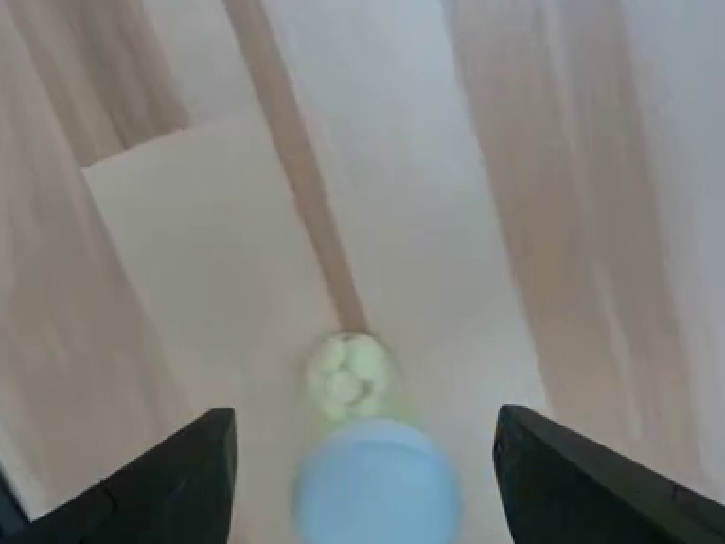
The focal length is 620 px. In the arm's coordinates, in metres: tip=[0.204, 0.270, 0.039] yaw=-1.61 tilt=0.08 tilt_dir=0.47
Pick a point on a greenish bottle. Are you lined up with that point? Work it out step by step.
Greenish bottle: at (373, 495)
Going straight down, the gripper lands at: (368, 431)
Offset right in the image ≈ 0.000 m
Offset up in the image ≈ -0.003 m
Image right, in the arm's axes = (cos(yaw), sin(yaw)) = (cos(-1.61), sin(-1.61)) = (-0.039, -0.999)
Image up, in the arm's axes = (-sin(yaw), cos(yaw)) = (0.999, -0.039)
Move = offset right × image right + offset up × image up = 0.000 × (-0.039, -0.999) + (-0.003) × (0.999, -0.039) = (-0.003, 0.000) m
New position = tip + move = (0.204, 0.270) + (-0.003, 0.000) = (0.201, 0.270) m
Distance to move = √((-0.003)² + 0.000²) = 0.003 m
Lined up (within 0.02 m)? 0.003 < 0.02, so yes
